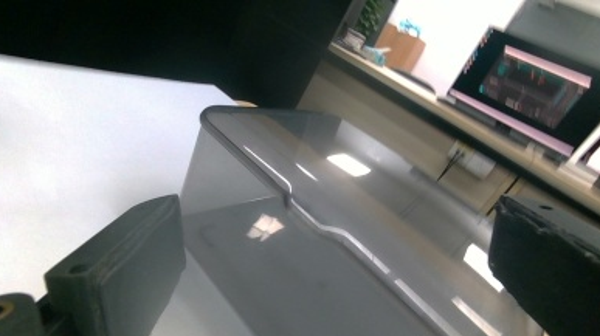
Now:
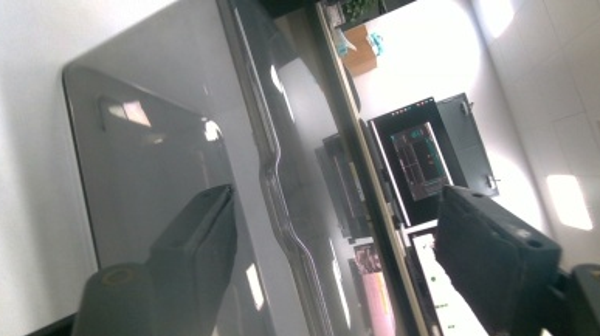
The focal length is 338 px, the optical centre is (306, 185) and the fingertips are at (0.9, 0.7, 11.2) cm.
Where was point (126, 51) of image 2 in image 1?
[195, 191]
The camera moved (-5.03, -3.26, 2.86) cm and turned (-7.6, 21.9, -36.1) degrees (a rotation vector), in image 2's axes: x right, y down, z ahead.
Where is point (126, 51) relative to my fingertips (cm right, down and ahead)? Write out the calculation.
Same point in image 1: (195, 191)
Lens distortion: small
Corrected for the turn = (195, 191) rotated by (7.6, -21.9, 36.1) degrees = (67, 14)
Parallax in x = 67 - 126 = -59 px
Pixels from centre = 67 - 306 = -239 px
Depth = (focal length · move right - pixels from centre · move ahead) / parallax = (338 · (-5.03) - (-239) · 2.86) / (-59) = (-1700.14 - (-683.54)) / (-59) = -1016.6 / (-59) = 17.2 cm
Right of the camera = (x - centre x) · depth / focal length = (126 - 306) · 17.2 / 338 = -9.2 cm
Down from the camera = (y - centre y) · depth / focal length = (51 - 185) · 17.2 / 338 = -6.8 cm
Offset = (right, down, depth) - fingertips = (-9.2, -6.8, 17.2) - (0.9, 0.7, 11.2) = (-10.1, -7.5, 6.0) cm
Is that point where the fingertips would close? no
